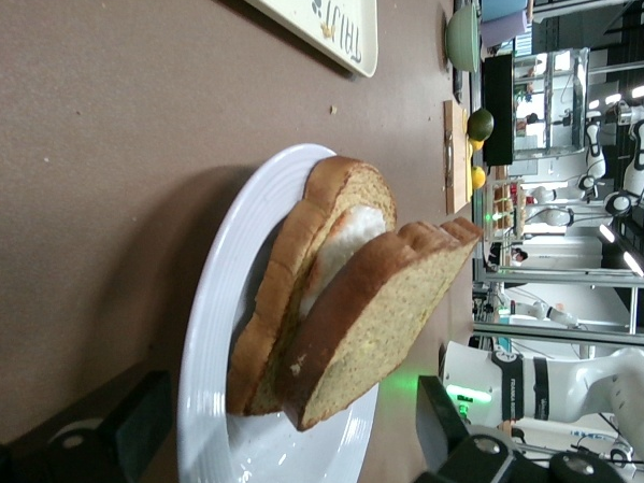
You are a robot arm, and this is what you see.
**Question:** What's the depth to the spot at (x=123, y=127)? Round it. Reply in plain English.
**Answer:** It's about 15 cm away.

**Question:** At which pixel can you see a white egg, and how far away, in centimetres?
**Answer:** (x=340, y=241), 21 cm

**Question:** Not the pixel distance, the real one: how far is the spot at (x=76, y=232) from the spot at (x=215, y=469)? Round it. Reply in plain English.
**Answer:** Approximately 9 cm.

